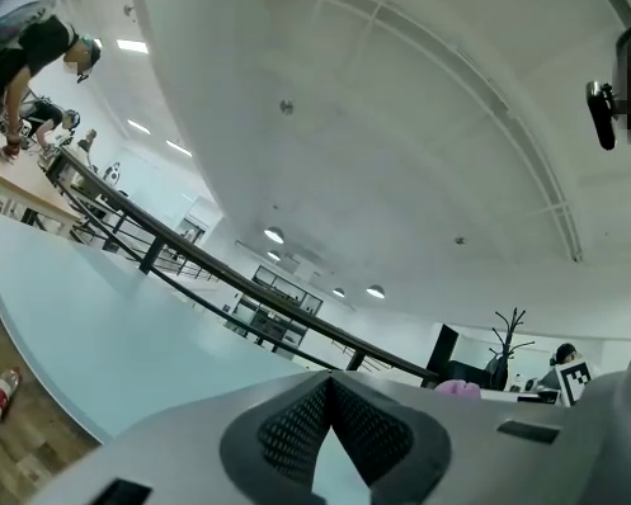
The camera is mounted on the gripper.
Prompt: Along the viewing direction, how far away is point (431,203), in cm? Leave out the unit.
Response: 285.8

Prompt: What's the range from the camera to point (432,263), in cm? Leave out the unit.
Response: 382.6

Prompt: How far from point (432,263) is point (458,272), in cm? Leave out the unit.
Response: 62.4

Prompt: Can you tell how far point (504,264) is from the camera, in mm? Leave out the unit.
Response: 2641

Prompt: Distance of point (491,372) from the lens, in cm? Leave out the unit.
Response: 89.0

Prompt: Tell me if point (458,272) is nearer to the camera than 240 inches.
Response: yes

